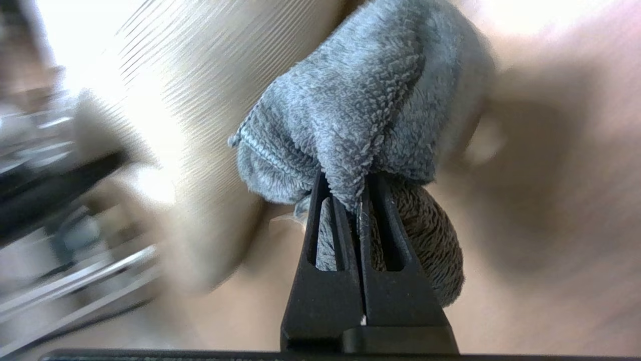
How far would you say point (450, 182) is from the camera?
0.827 feet

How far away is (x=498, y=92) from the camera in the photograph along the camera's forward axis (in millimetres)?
204

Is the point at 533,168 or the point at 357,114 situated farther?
the point at 533,168

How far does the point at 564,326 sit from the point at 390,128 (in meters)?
0.229

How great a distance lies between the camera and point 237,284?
599 millimetres

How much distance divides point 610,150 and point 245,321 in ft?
1.970

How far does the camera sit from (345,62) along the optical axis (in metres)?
0.100

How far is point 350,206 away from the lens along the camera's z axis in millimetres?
92

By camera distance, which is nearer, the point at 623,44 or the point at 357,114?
the point at 357,114

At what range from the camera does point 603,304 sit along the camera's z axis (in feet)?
0.660

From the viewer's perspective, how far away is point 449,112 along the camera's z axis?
0.339 feet

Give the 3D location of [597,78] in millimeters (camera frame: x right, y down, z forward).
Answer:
(144, -53, 167)

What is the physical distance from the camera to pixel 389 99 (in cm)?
9.2

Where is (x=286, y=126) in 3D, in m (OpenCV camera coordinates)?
(-0.011, -0.018, 0.104)

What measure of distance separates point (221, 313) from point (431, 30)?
73.7 cm

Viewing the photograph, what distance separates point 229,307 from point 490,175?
59.0cm

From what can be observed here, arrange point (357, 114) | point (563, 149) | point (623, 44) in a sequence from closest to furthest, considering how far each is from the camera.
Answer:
1. point (357, 114)
2. point (623, 44)
3. point (563, 149)
